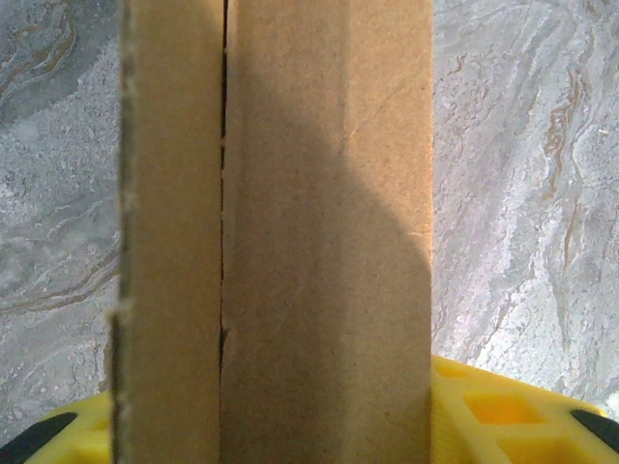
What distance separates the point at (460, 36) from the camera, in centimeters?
around 21.3 cm
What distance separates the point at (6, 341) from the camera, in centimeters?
around 20.4 cm
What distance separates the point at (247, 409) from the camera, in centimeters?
around 6.9 cm
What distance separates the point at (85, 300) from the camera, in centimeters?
around 20.6 cm
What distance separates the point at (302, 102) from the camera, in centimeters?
around 6.9 cm
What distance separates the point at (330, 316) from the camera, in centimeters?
around 6.9 cm
